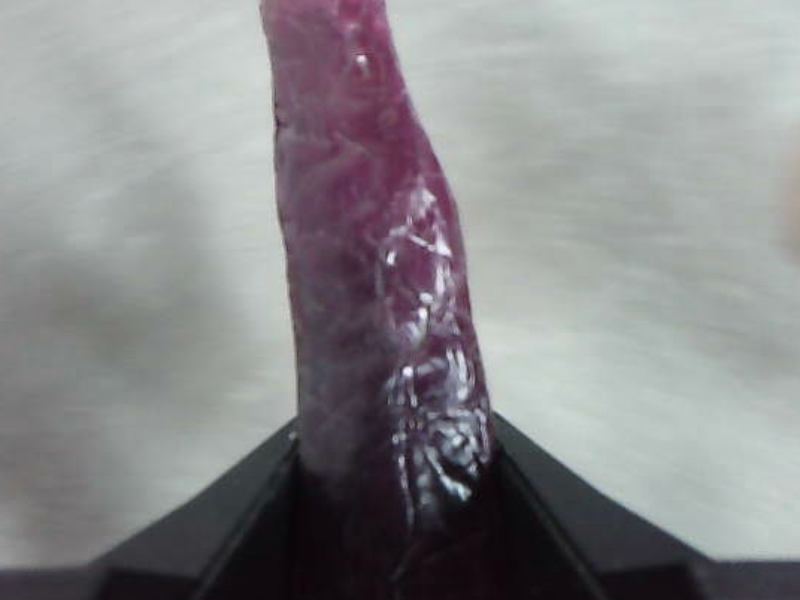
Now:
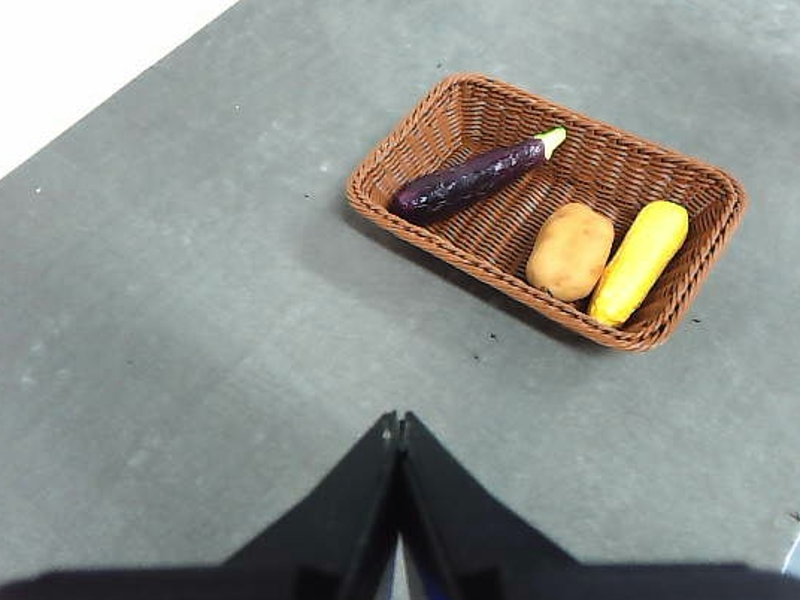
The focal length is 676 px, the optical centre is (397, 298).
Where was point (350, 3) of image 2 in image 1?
out of view
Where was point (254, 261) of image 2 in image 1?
hidden
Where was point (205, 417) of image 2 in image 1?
hidden
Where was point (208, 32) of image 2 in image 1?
out of view
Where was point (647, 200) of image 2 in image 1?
out of view
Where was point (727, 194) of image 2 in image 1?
out of view
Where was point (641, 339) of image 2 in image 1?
out of view
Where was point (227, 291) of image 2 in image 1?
hidden
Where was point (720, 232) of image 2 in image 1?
out of view
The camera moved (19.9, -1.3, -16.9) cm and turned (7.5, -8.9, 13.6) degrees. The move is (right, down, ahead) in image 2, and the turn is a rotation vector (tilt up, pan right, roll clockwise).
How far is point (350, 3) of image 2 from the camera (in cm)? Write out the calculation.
Match in image 1: out of view, so can't triangulate
Depth by eye ~ 85.0 cm
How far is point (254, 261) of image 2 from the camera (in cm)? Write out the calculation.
Match in image 1: hidden, so can't triangulate
Depth by eye ~ 63.8 cm
